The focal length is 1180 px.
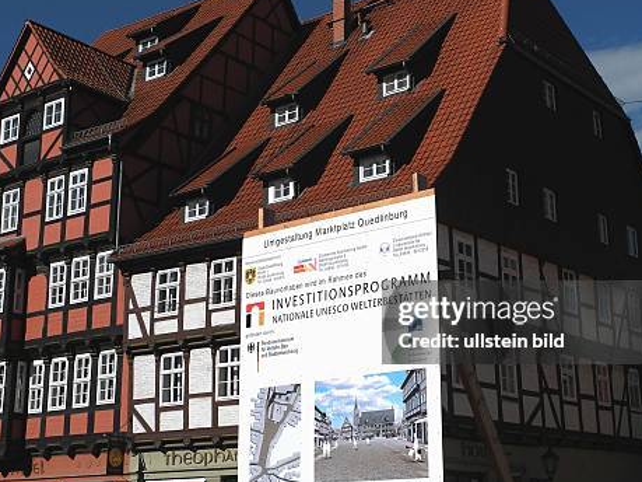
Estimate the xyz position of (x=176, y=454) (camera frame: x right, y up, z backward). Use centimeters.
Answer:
(-349, -517, -2858)

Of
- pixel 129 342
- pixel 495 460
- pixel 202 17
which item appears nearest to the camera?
pixel 495 460

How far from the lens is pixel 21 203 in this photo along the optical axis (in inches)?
1320

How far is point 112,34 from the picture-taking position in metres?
41.5

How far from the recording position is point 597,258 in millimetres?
30969

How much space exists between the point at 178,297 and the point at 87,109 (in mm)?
7259

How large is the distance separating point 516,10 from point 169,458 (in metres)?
14.3

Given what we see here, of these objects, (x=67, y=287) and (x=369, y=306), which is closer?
(x=369, y=306)

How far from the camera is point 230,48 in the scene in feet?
114

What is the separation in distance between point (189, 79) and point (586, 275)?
40.2 feet

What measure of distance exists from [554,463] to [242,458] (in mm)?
7034

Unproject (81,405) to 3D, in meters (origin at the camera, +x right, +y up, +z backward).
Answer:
(-6.22, -4.28, -30.63)

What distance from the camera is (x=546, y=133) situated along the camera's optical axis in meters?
30.0

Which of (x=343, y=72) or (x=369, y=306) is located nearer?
(x=369, y=306)

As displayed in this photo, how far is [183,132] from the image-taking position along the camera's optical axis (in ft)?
109

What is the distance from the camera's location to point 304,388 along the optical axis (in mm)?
25962

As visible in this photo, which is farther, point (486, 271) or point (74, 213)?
point (74, 213)

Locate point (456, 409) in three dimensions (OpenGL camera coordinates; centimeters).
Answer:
(283, -351, -2465)

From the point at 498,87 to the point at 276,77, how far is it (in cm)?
928

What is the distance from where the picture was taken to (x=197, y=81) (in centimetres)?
3368

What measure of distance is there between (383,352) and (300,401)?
8.02 ft

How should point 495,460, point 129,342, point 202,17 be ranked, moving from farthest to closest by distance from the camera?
point 202,17 → point 129,342 → point 495,460

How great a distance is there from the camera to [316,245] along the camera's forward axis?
1050 inches
